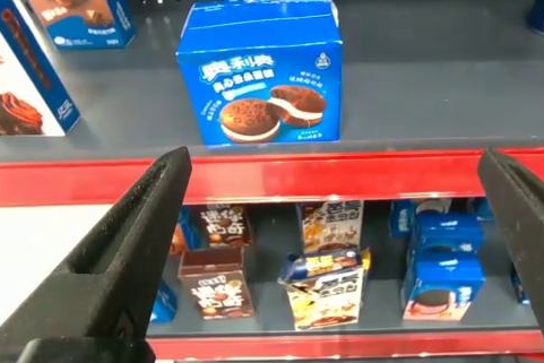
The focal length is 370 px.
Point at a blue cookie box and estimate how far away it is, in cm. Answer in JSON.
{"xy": [268, 41], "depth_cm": 23.5}
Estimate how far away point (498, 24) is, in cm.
41.3
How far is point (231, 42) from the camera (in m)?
0.237
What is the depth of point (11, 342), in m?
0.064
